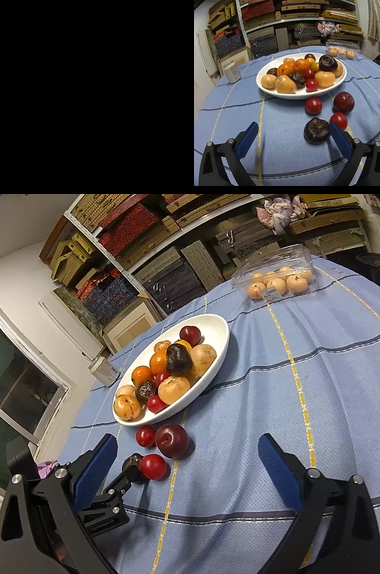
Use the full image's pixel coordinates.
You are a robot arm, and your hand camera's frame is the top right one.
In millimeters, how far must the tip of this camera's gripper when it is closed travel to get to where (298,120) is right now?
28

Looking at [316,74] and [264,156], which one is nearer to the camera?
[264,156]

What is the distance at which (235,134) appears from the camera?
152 mm

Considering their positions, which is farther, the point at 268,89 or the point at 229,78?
the point at 229,78

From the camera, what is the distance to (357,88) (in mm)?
175

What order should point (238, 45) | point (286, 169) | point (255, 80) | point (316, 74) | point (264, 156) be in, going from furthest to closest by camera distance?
1. point (238, 45)
2. point (255, 80)
3. point (316, 74)
4. point (264, 156)
5. point (286, 169)

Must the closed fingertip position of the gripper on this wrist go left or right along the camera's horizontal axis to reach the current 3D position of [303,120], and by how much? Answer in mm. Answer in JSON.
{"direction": "right", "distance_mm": 20}

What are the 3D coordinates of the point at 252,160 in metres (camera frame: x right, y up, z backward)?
(-0.061, -0.111, -0.108)

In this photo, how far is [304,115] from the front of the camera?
158 millimetres

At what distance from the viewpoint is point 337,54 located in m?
0.331

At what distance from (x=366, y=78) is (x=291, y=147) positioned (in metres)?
0.303

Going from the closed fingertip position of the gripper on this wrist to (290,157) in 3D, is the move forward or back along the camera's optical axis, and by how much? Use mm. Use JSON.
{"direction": "back", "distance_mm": 22}

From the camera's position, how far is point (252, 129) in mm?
95

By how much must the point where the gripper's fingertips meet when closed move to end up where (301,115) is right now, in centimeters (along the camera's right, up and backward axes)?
(1.7, 0.0, -3.2)

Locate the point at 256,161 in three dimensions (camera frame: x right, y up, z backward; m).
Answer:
(-0.053, -0.110, -0.107)

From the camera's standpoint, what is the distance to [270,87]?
208 mm

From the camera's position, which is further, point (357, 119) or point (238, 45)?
point (238, 45)

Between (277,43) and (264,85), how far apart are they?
1.187 m

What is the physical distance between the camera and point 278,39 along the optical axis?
111.0 cm

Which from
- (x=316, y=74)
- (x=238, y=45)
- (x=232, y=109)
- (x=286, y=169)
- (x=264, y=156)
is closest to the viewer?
(x=286, y=169)

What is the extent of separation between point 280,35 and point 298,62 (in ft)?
3.750

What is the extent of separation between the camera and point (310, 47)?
503 mm

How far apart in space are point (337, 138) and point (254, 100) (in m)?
0.202

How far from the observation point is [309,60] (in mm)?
247

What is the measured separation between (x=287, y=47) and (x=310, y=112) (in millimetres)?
1274

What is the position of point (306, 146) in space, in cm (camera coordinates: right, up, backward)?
(2.9, -8.2, -11.4)

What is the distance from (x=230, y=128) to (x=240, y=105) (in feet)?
0.240
